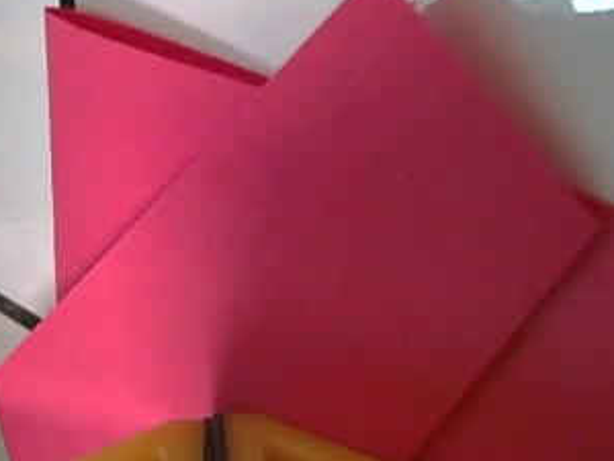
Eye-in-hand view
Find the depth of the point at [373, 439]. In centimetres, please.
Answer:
Its depth is about 8.0 centimetres.
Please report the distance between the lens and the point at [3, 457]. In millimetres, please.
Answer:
I'd estimate 160 millimetres.
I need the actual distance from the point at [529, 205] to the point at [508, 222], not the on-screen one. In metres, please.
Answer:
I'd say 0.002 metres.
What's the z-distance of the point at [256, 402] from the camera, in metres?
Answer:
Estimated at 0.088 metres.
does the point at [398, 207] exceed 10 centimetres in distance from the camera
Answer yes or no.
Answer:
No.
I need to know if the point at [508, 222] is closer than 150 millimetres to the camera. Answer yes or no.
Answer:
Yes.
